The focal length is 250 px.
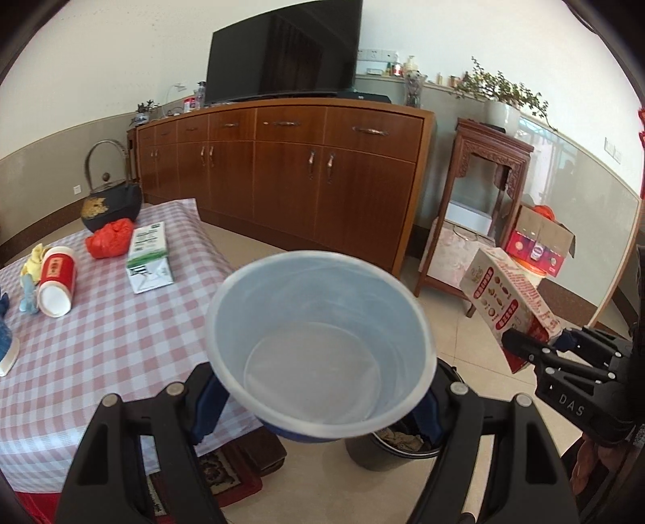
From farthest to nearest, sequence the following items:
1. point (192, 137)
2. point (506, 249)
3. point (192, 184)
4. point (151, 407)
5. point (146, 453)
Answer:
point (192, 184)
point (192, 137)
point (506, 249)
point (146, 453)
point (151, 407)

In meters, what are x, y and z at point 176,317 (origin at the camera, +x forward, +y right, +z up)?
(0.216, -0.138, -0.043)

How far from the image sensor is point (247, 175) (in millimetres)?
1162

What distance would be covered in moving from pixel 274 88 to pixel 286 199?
0.737m

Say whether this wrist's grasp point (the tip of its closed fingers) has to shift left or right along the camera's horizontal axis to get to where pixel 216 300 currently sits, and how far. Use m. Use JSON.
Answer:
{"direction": "left", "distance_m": 0.036}

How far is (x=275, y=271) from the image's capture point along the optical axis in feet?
0.357

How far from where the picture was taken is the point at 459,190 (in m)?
1.059

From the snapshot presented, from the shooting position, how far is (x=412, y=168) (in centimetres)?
78.5

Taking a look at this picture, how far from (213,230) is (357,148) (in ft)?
3.281

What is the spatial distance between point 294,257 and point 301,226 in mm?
1064

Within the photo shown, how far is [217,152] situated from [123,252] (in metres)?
1.135

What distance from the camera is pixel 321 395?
4.06 inches

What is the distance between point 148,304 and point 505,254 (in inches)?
14.40

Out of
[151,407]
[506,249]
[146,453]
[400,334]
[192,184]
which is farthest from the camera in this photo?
[192,184]

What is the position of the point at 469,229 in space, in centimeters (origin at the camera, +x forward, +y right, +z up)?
(92.1, 68.1, 19.7)

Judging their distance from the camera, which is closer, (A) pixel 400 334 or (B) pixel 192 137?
(A) pixel 400 334

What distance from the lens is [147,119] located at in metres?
1.684

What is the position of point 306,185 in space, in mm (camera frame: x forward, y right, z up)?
(1035, -41, 392)

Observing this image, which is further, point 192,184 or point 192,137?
point 192,184

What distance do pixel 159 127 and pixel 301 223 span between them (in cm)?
143.9

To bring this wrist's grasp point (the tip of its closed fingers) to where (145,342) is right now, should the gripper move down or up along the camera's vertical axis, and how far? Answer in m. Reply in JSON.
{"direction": "down", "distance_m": 0.028}

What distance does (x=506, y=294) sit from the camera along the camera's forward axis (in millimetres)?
153

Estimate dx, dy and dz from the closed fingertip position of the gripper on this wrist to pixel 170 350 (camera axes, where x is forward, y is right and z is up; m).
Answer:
(0.052, -0.127, -0.032)

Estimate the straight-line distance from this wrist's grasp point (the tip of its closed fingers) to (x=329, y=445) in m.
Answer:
0.533

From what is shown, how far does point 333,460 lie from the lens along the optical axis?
0.465m

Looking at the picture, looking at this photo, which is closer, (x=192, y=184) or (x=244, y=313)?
(x=244, y=313)

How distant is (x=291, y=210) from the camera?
1135mm
